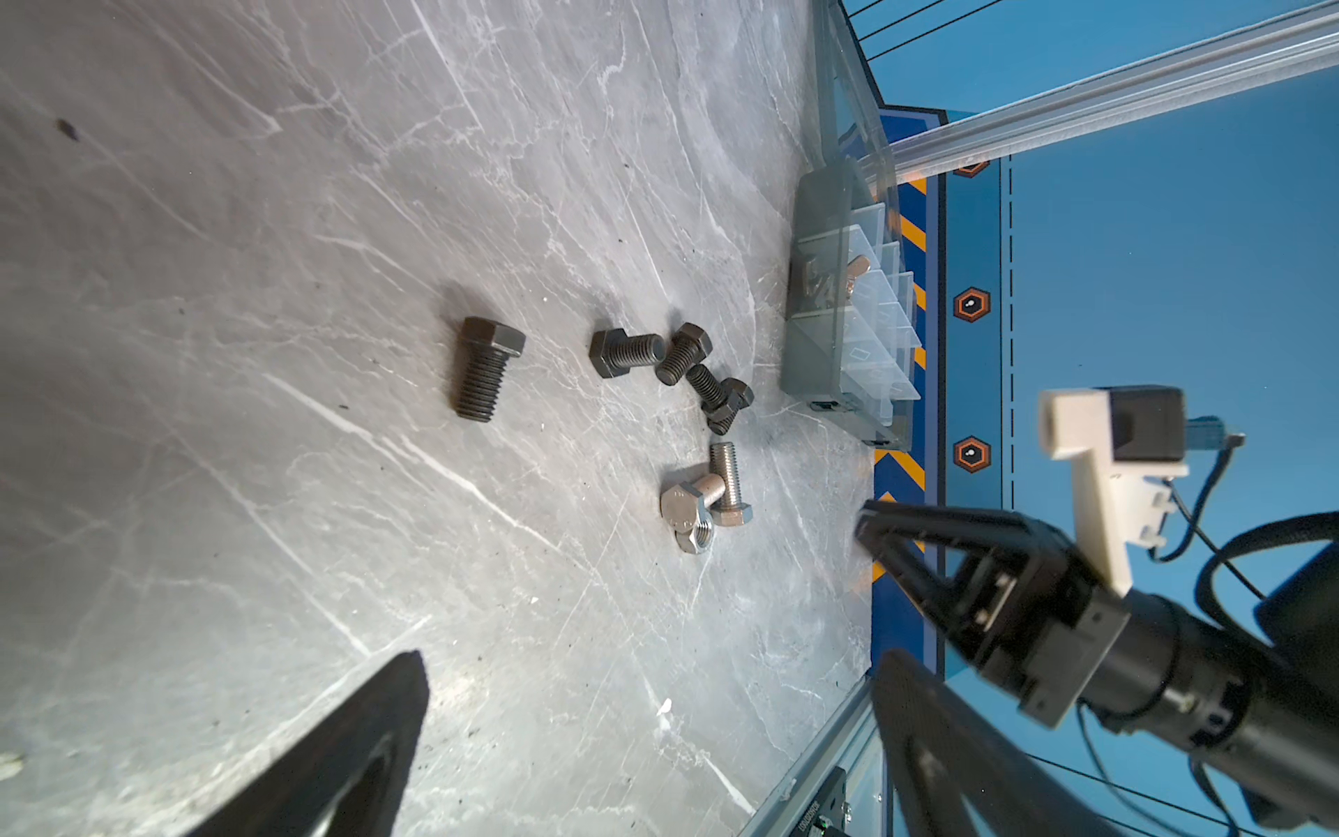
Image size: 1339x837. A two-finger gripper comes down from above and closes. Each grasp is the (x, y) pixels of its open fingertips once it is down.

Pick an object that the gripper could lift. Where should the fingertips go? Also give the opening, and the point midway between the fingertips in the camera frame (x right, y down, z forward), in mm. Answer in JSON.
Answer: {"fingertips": [[404, 350], [537, 364]], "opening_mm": 54, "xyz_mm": [-65, -18, 176]}

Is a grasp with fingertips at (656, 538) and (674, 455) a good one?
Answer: No

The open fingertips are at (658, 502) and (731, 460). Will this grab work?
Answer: Yes

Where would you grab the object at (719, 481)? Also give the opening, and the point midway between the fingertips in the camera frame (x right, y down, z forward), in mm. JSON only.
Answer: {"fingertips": [[695, 457], [720, 545]], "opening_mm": 65, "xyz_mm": [36, 55, 300]}

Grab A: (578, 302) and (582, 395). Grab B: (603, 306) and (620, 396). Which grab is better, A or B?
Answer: B

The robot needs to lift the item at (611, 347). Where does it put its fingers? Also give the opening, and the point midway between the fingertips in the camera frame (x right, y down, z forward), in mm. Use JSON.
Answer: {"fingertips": [[614, 308], [617, 394]], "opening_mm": 39, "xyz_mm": [-18, -27, 230]}

